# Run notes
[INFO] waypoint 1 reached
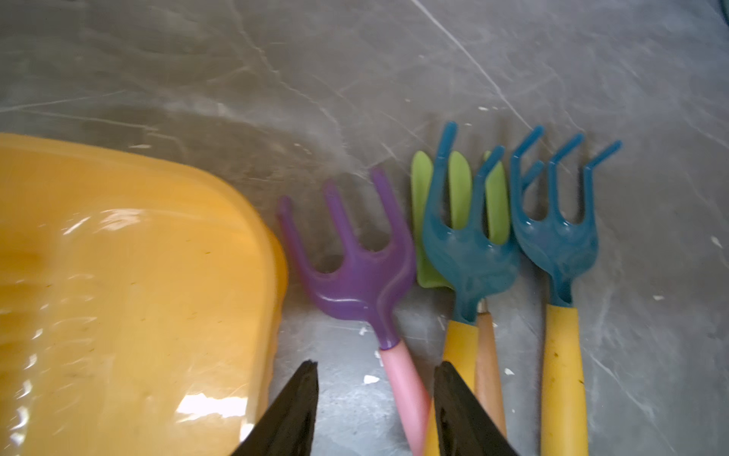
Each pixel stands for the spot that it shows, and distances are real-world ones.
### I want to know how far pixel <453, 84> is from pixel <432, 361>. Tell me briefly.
From pixel <453, 84> to pixel <432, 361> it is 19.0 centimeters.

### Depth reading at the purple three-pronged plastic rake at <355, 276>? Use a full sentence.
The z-distance from the camera to the purple three-pronged plastic rake at <355, 276> is 15.6 centimeters.

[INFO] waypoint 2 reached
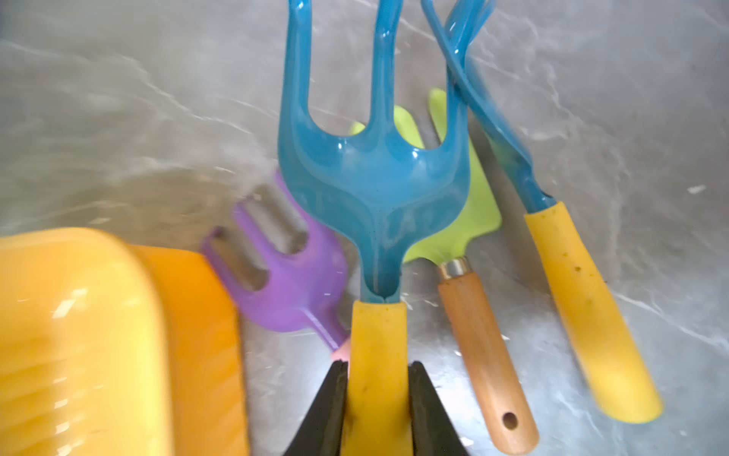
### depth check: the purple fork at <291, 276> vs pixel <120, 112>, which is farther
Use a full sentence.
Between the purple fork at <291, 276> and pixel <120, 112>, the more distant from the lens is pixel <120, 112>.

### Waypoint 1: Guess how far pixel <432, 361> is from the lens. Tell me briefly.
From the lens, pixel <432, 361> is about 17.7 centimeters away.

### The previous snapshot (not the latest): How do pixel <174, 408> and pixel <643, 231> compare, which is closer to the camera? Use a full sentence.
Of pixel <174, 408> and pixel <643, 231>, the camera is closer to pixel <174, 408>.

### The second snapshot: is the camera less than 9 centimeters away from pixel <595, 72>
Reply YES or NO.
NO

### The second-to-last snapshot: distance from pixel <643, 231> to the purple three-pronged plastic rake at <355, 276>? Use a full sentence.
A straight line from pixel <643, 231> to the purple three-pronged plastic rake at <355, 276> would be 22.8 centimeters long.

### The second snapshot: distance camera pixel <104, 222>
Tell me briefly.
From the lens, pixel <104, 222> is about 19.3 centimeters away.

